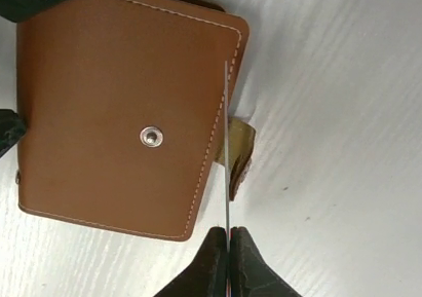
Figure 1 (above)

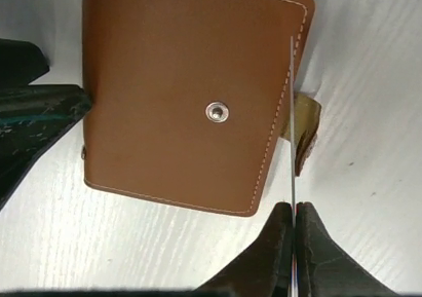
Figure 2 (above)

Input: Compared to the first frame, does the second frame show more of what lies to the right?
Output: No.
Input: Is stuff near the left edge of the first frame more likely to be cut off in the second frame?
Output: No.
